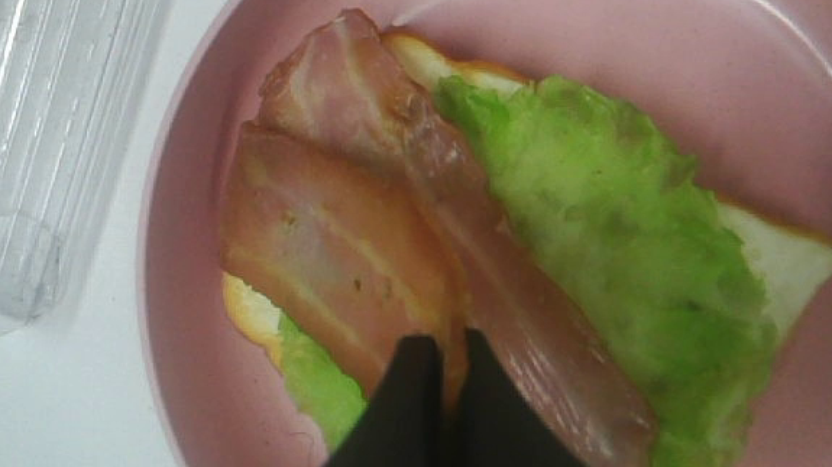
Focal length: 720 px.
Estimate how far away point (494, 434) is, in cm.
8.5
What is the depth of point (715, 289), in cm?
15.4
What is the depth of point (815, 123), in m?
0.17
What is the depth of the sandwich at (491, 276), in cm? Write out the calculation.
True size ≈ 12.7 cm
Edge pixels: (227, 190), (772, 369)
Apparent size = √((772 - 227)² + (369 - 190)²) = 574 px
Depth = focal length · true size / apparent size = 720 · 12.7 / 574 = 15.9 cm
